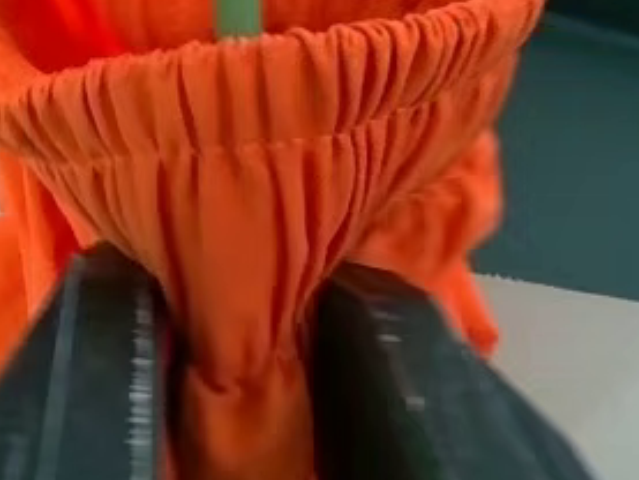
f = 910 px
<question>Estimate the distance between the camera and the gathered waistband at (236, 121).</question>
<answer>From the viewpoint of this photo, the gathered waistband at (236, 121) is 6.9 cm away.</answer>
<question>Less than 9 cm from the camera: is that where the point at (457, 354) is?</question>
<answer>yes</answer>
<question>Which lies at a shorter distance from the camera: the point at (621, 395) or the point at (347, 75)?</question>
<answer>For the point at (621, 395) versus the point at (347, 75), closer to the camera is the point at (347, 75).</answer>
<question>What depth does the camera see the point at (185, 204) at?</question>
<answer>The scene depth at the point at (185, 204) is 7.3 cm.</answer>
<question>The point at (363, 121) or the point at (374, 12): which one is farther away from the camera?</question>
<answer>In this photo, of the point at (363, 121) and the point at (374, 12), the more distant one is the point at (374, 12).</answer>
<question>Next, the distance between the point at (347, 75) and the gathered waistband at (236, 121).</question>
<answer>The point at (347, 75) and the gathered waistband at (236, 121) sit about 0.9 cm from each other.</answer>
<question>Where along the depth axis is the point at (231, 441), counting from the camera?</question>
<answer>The camera is separated from the point at (231, 441) by 8.1 cm.</answer>
